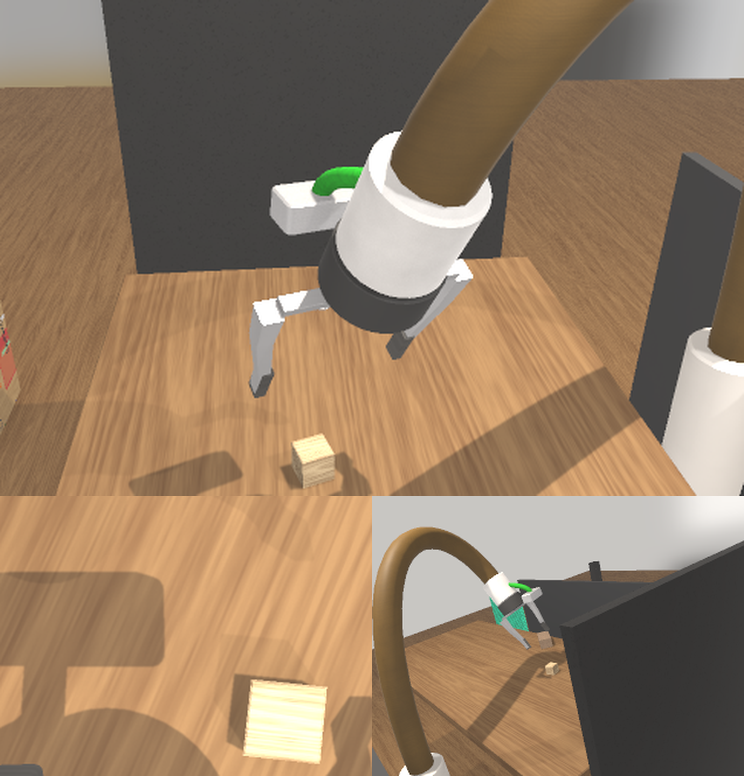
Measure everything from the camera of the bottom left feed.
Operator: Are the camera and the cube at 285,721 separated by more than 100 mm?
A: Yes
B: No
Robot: A
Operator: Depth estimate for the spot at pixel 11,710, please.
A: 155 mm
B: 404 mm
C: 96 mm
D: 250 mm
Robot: D
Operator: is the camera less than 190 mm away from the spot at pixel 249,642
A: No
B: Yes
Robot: A
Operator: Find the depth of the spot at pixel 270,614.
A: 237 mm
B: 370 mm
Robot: A
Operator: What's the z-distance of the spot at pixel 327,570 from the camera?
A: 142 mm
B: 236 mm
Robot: B
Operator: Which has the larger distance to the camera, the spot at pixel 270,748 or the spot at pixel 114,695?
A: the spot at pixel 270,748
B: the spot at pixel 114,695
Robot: B
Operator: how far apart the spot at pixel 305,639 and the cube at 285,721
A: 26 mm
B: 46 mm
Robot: B
